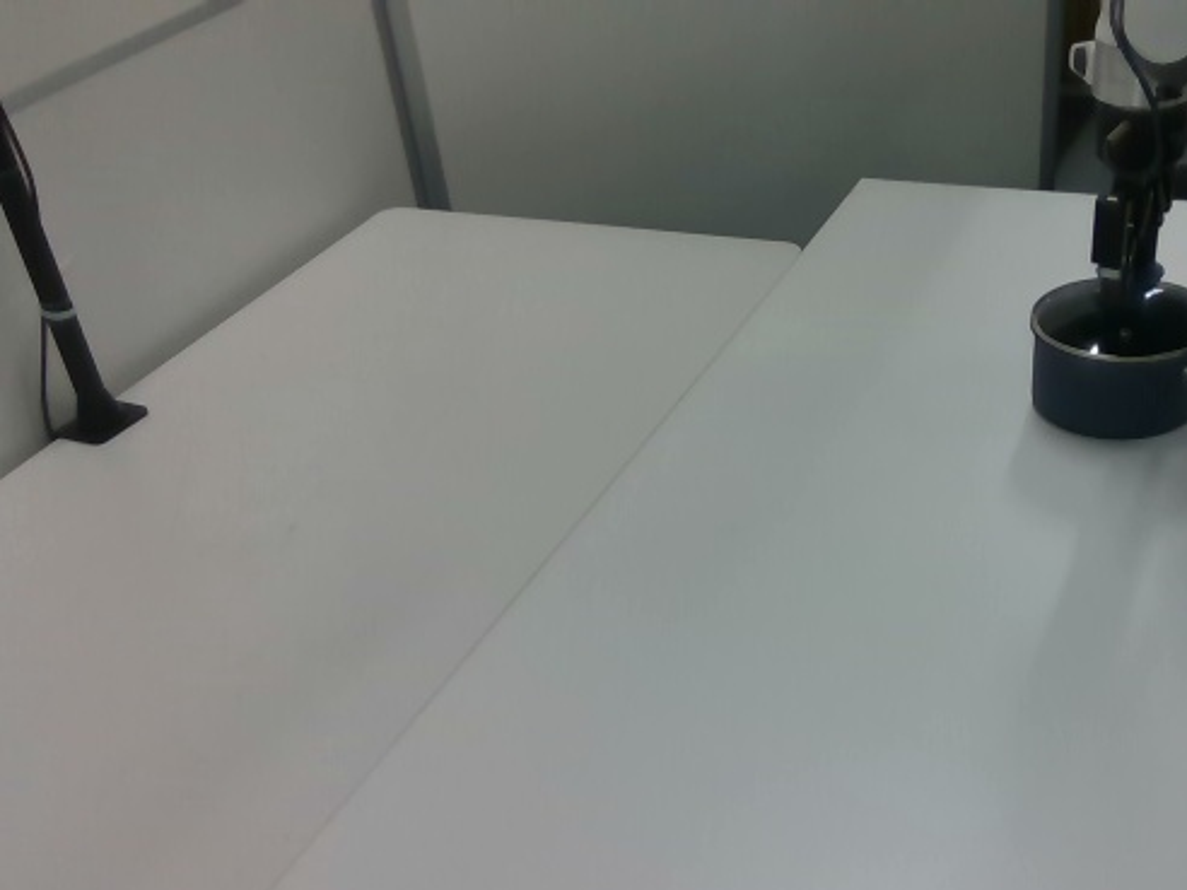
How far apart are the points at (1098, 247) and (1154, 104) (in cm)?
12.4
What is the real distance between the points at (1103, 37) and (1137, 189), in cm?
13.1
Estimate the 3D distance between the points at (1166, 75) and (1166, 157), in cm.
16.5
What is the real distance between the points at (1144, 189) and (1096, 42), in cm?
13.4
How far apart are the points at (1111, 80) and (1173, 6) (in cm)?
16.3
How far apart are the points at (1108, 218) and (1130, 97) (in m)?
0.098
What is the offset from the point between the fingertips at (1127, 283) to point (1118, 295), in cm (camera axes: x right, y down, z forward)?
-1.9, 2.0, -4.5
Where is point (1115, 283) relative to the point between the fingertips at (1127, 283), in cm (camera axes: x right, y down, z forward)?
-2.3, 1.0, -5.1
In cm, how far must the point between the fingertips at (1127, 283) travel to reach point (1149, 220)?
6.1
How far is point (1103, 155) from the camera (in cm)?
126.0
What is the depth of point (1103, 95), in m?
1.224
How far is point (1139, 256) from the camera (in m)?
1.371
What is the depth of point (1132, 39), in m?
1.081
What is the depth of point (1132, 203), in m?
1.263
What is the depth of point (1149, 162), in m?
1.243
